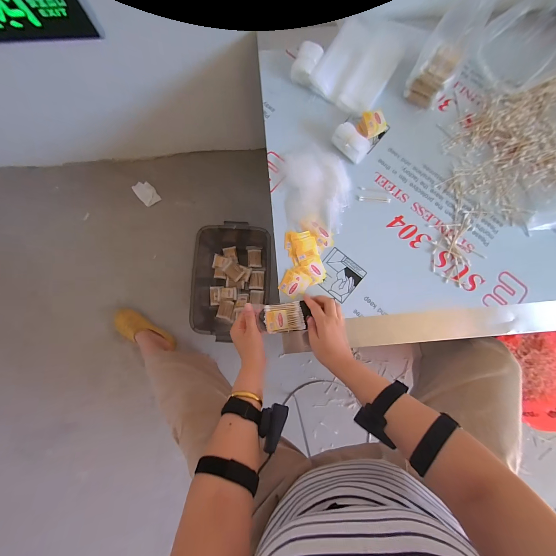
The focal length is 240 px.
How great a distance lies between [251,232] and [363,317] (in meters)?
0.604

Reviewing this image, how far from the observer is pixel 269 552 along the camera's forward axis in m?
0.207

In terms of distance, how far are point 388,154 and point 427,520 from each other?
2.097ft

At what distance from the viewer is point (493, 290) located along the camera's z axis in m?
0.543

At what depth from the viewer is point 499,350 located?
21.25 inches

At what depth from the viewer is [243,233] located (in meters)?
0.991

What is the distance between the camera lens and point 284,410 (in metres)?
0.417

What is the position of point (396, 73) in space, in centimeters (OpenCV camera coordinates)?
(29.2, -50.2, 60.1)

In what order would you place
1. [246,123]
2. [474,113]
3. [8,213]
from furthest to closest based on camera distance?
1. [8,213]
2. [246,123]
3. [474,113]

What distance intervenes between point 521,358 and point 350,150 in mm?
847

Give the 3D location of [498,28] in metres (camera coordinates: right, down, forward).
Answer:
(0.495, -0.560, 0.550)

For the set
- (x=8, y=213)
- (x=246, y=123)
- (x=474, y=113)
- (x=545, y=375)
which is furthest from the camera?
(x=8, y=213)

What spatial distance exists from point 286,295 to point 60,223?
129.4 cm

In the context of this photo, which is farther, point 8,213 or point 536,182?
point 8,213

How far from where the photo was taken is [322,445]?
92.8cm

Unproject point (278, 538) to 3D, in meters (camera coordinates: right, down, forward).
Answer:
(0.001, 0.229, 0.215)

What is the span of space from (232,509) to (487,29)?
3.363ft

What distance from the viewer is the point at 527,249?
570mm

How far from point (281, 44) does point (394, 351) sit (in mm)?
1053

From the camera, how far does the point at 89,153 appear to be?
1071 millimetres

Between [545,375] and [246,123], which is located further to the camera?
[246,123]

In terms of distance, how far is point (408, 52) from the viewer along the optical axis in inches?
23.74

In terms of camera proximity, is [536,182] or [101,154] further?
[101,154]
